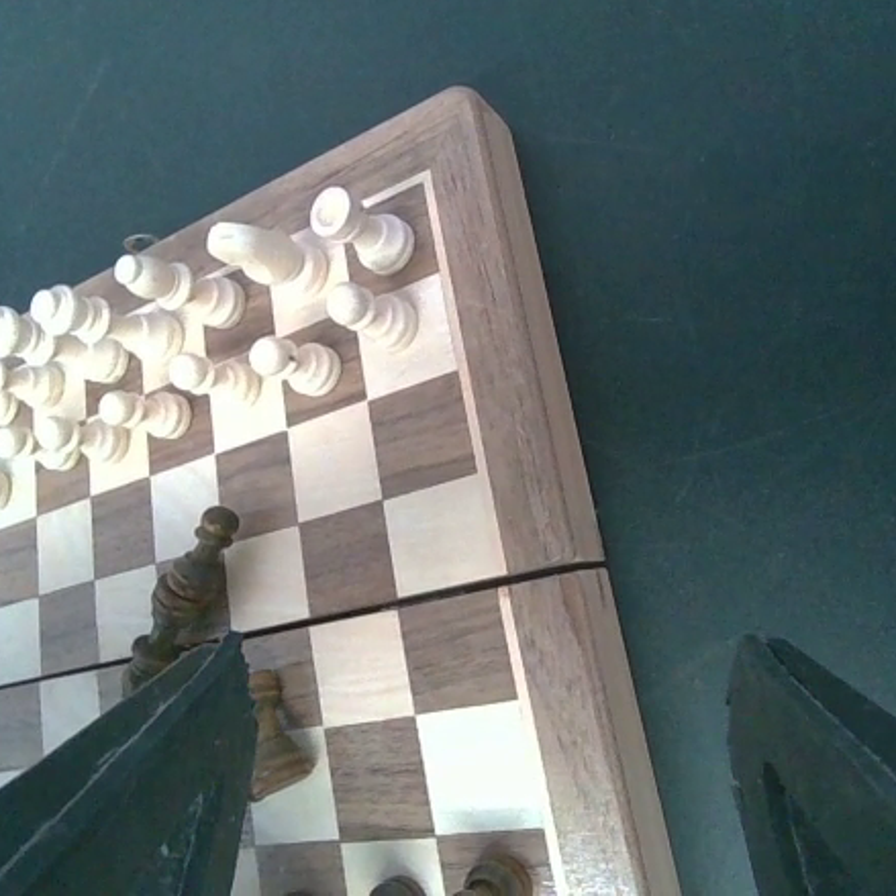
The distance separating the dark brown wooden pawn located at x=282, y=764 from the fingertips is 14.1cm.
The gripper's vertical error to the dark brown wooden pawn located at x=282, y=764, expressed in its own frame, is 10.6cm down.
